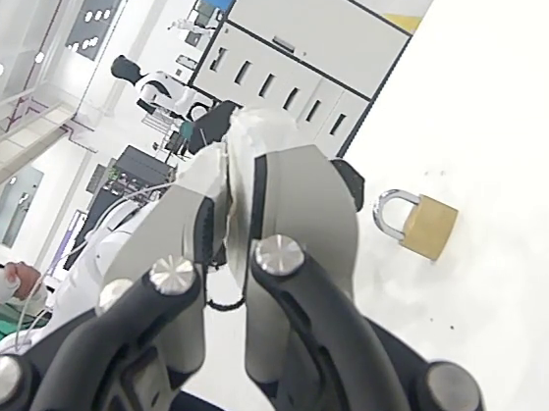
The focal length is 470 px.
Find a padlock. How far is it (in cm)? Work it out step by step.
Position in the image: (424, 225)
Opposite edges: (400, 244), (423, 195)
Span in the image = √((423 − 400)² + (244 − 195)²) = 54 px
Physical span ≈ 4.3 cm
Depth = focal length × physical span ÷ span in the image = 470 × 4.3 ÷ 54 = 37.4 cm
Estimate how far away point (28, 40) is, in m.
6.238
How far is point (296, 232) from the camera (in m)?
0.101
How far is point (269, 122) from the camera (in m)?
0.115
